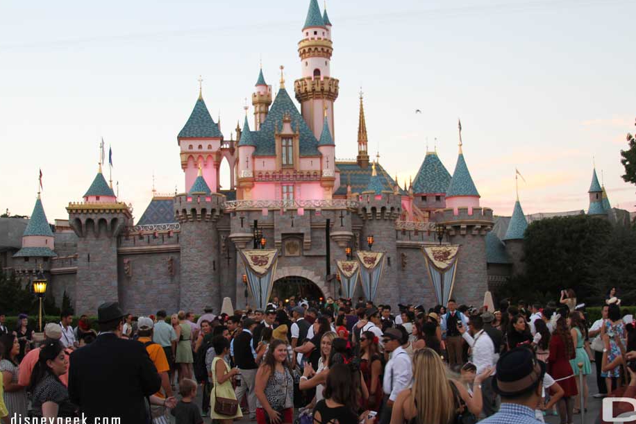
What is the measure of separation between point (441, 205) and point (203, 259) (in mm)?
18055

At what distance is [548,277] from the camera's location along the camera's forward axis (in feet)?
161

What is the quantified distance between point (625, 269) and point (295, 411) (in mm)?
34798

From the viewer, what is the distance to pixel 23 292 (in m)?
42.8

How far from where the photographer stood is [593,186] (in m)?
60.5

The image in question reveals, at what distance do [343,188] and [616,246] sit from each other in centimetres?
1497

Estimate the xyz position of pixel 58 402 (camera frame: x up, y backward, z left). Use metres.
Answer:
(-1.71, -7.92, 2.33)

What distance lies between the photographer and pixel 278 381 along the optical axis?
8.59 m

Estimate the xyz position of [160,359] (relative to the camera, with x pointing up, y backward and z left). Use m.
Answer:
(-1.55, -9.25, 1.65)

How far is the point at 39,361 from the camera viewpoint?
8.05 metres

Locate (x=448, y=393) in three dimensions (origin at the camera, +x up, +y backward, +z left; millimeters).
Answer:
(-1175, -5720, -845)

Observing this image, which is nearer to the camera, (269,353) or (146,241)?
(269,353)

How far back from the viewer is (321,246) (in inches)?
1647

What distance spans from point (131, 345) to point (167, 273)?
3813 centimetres

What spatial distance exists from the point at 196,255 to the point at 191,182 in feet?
24.9

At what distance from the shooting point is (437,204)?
178 feet

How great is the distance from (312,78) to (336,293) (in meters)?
15.0

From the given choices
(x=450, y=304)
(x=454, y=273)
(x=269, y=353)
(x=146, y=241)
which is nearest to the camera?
(x=269, y=353)

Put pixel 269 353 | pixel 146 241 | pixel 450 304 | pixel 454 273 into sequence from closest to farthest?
pixel 269 353
pixel 450 304
pixel 454 273
pixel 146 241

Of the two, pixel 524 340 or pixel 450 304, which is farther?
pixel 450 304

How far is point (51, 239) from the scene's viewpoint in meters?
49.1

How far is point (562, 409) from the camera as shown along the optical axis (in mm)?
10636

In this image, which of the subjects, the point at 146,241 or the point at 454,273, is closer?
the point at 454,273
